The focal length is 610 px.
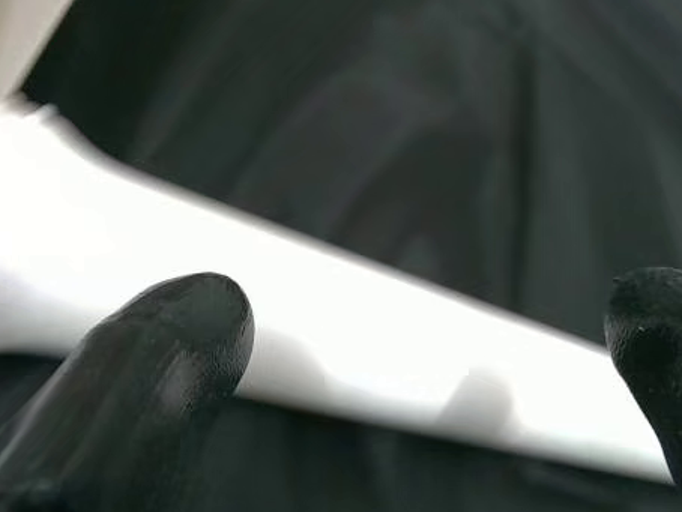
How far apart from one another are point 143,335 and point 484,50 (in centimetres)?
24.8

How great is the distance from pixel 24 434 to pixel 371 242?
5.08 inches

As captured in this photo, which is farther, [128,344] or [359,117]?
[359,117]

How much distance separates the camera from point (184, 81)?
18.0cm

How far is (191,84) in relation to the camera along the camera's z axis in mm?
181

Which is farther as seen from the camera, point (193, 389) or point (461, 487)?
point (461, 487)

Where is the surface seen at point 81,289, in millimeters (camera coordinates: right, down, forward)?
(-46, 6, 113)

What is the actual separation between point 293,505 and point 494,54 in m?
0.227

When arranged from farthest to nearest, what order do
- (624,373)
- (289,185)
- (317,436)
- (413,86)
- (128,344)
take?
(413,86)
(289,185)
(317,436)
(624,373)
(128,344)

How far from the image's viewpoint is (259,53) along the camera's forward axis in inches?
8.00

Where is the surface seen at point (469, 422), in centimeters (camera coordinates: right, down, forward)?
(3.2, 4.1, 15.0)

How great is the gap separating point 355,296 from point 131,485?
0.081 meters

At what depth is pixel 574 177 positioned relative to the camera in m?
0.255

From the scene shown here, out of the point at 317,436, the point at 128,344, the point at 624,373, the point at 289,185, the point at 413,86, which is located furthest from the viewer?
the point at 413,86

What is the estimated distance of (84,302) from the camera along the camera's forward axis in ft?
0.371

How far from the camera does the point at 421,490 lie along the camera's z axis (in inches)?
5.60

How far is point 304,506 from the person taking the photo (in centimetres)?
13.0

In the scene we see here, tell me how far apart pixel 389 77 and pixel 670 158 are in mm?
173

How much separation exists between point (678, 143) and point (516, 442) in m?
0.248

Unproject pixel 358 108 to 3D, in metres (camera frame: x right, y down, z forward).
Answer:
(0.006, -0.051, 0.212)

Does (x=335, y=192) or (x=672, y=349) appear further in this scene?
(x=335, y=192)

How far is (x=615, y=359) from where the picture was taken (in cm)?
9.5

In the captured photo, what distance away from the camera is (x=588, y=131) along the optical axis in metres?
0.283
